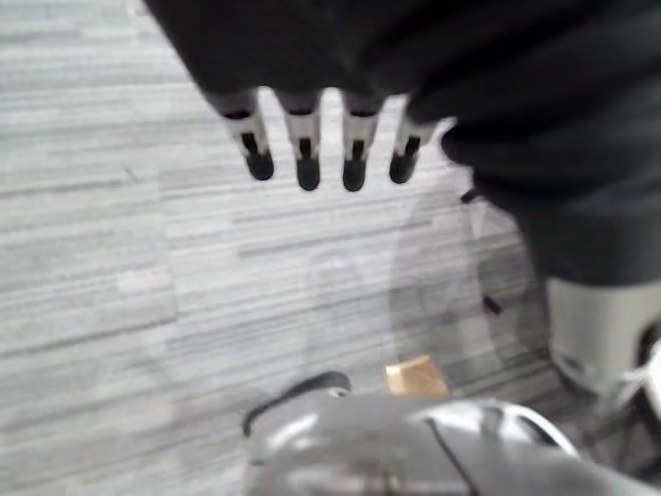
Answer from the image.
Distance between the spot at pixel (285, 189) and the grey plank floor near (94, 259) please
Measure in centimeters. 30.7 cm
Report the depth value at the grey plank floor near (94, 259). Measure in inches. 18.1 in
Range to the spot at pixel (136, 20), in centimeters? 57.3 cm
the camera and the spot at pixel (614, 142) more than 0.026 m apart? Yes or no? Yes
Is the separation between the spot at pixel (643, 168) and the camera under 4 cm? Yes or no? No
